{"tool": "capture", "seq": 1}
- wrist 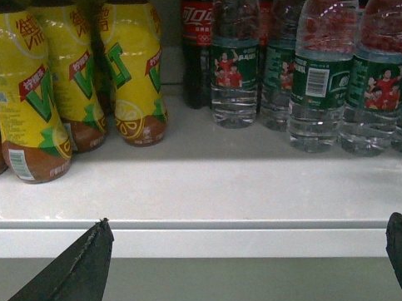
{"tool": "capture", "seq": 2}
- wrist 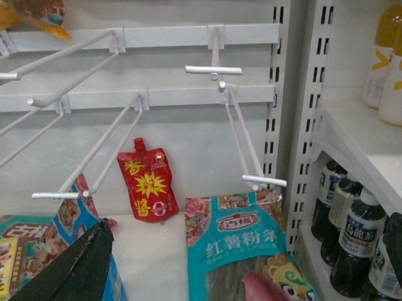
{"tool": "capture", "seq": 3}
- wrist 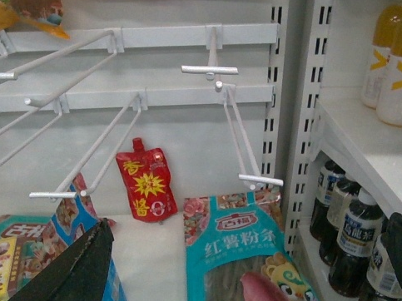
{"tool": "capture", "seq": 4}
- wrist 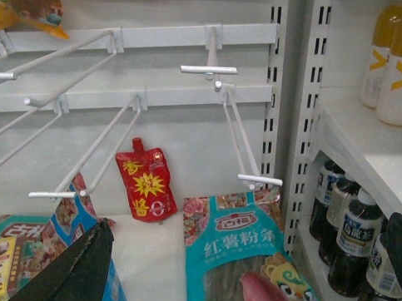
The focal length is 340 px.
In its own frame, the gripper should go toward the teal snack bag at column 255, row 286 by 5 centimeters right and 33 centimeters down.
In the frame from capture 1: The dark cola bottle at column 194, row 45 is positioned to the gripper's left.
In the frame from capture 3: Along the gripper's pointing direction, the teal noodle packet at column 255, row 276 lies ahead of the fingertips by 26 centimeters.
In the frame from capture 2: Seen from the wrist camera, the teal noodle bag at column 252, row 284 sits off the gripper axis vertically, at 33 centimeters down.
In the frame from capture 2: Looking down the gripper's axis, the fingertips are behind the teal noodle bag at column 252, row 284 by 25 centimeters.
